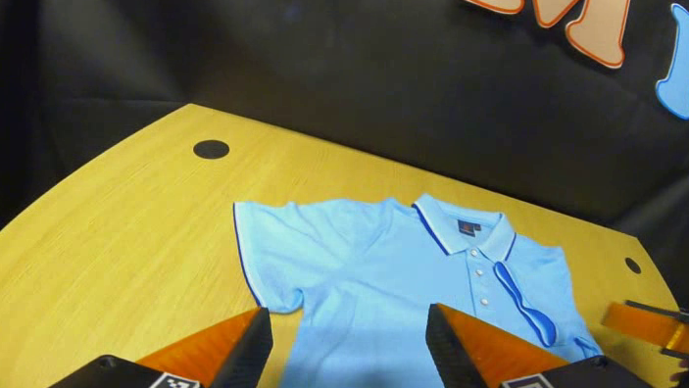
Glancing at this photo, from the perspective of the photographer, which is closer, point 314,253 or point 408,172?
point 314,253

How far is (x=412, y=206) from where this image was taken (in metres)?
0.44

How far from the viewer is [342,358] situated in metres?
0.22

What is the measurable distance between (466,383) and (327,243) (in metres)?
0.26

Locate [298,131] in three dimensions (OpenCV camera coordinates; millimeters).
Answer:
(-81, -123, 535)

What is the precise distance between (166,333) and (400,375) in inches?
7.48

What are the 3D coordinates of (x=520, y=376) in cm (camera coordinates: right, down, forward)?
(5.6, 6.7, 7.3)

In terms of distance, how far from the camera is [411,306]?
0.28m

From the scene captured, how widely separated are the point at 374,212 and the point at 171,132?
0.34 meters

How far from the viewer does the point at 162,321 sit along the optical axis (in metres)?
0.20

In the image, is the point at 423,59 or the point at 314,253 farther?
the point at 423,59

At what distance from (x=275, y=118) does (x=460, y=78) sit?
0.32m

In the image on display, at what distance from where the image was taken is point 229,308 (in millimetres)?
232

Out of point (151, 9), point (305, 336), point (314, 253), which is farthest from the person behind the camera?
point (151, 9)

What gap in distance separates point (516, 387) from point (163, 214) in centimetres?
33.5

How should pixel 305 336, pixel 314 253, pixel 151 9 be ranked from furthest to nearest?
pixel 151 9, pixel 314 253, pixel 305 336

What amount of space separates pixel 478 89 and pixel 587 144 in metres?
0.25

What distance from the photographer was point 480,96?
434mm

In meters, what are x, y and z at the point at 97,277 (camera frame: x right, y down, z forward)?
(-0.217, 0.085, 0.203)

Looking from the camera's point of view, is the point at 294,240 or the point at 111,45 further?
the point at 111,45

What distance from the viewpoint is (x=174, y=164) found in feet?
1.21

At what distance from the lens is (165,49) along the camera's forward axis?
0.44m

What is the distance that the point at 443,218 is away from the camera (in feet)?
1.36
